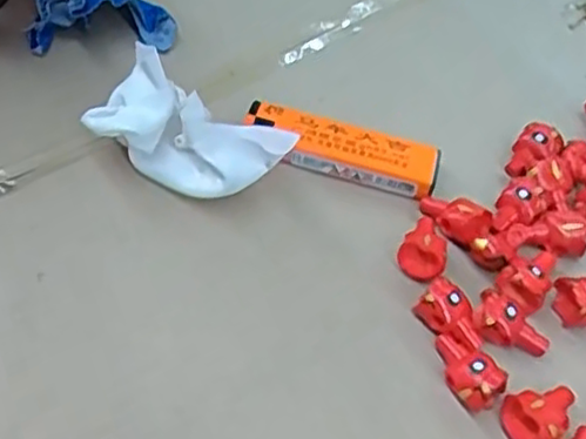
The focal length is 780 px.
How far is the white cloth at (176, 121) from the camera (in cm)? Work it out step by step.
Edges: (112, 90), (260, 178)
Real size ≈ 6.8 cm
Size in the image = √((260 − 112)² + (178 − 90)²) = 172 px
Depth = focal length × real size ÷ size in the image = 780 × 6.8 ÷ 172 = 30.8 cm
